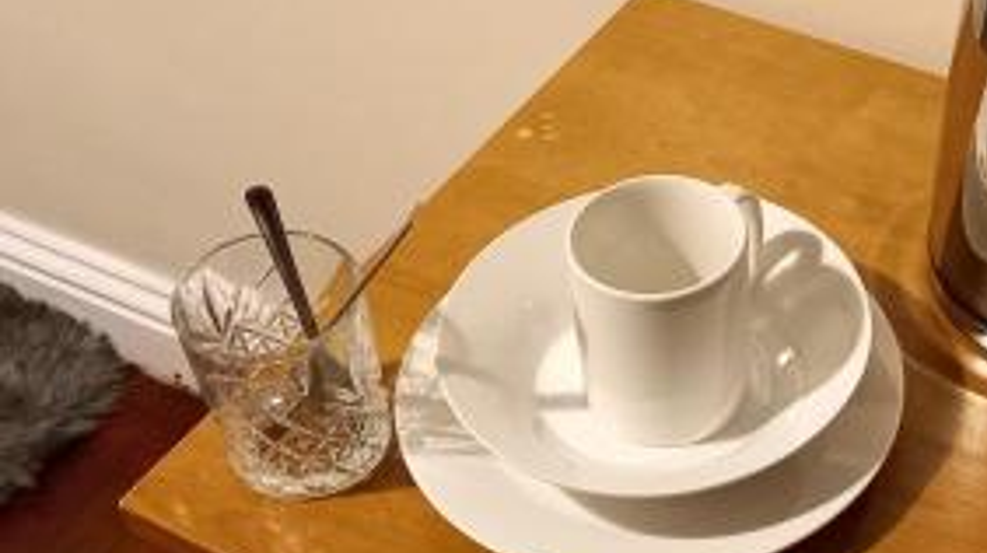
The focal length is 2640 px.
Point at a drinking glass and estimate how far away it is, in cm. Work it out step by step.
Pixel: (285, 369)
Endpoints: (232, 243), (337, 488)
Size in the image = √((337 − 232)² + (488 − 243)²) = 267 px
Real size ≈ 10.9 cm
Depth = focal length × real size / size in the image = 2640 × 10.9 / 267 = 107.8 cm
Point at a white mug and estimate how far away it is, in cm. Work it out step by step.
Pixel: (666, 302)
Endpoints: (656, 446), (673, 176)
Size in the image = √((673 − 656)² + (446 − 176)²) = 271 px
Real size ≈ 10.6 cm
Depth = focal length × real size / size in the image = 2640 × 10.6 / 271 = 103.3 cm
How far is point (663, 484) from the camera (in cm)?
102.5
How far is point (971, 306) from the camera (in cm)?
110.5
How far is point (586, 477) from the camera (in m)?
1.034
